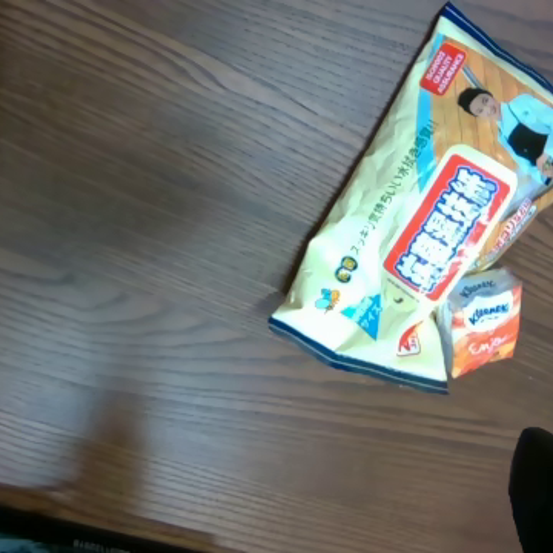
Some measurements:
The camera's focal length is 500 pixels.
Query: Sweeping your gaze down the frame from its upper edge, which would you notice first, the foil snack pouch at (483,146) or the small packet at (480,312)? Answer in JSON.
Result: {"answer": "the foil snack pouch"}
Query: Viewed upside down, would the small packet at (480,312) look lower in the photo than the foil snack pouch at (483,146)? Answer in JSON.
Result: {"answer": "no"}
